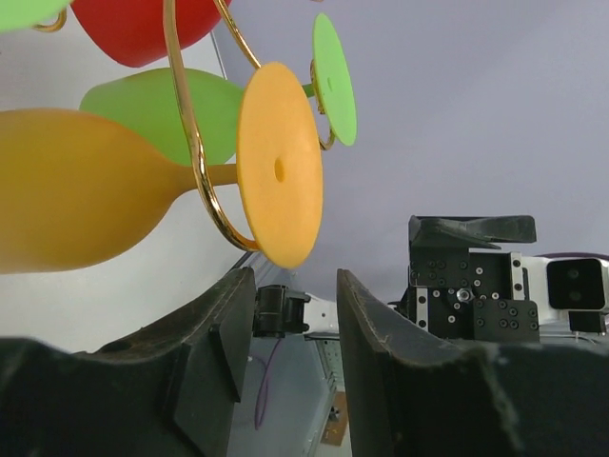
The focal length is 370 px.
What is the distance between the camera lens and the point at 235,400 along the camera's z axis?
113 millimetres

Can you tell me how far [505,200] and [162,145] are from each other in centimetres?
73.0

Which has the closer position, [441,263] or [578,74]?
[441,263]

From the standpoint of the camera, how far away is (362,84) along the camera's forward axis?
2.373 feet

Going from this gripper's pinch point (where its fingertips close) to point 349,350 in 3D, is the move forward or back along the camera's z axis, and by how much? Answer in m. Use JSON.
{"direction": "back", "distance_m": 0.046}

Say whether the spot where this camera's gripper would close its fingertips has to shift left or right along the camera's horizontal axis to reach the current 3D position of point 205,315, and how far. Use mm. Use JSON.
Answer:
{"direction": "left", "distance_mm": 22}

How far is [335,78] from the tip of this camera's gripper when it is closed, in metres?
0.135

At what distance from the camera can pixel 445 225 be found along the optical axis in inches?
10.75

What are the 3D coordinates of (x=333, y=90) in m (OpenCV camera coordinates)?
(0.015, -0.083, 0.219)

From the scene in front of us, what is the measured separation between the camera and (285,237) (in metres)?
0.139

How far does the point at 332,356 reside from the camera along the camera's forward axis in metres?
1.090

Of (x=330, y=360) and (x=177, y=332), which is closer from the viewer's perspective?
(x=177, y=332)

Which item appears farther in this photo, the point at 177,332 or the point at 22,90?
the point at 22,90

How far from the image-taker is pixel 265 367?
77.1 centimetres

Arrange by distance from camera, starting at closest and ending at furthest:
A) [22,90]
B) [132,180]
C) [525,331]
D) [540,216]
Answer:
[132,180]
[525,331]
[22,90]
[540,216]

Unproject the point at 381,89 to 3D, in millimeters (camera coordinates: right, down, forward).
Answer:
(141, -278, 720)

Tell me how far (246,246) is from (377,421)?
2.74 inches

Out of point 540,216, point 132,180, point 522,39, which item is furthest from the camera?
point 540,216

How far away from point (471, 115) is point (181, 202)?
553mm

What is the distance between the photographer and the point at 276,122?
0.136 metres

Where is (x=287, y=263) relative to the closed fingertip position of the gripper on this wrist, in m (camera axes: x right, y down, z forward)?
(-0.003, -0.005, -0.009)

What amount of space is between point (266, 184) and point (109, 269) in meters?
0.405

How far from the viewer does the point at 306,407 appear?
94.3 centimetres

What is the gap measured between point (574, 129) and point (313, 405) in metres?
0.858

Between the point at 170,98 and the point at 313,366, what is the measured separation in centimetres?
89.7

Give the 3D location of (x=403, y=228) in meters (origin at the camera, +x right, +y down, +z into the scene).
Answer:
(0.216, -0.010, 0.846)

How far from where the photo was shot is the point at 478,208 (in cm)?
78.7
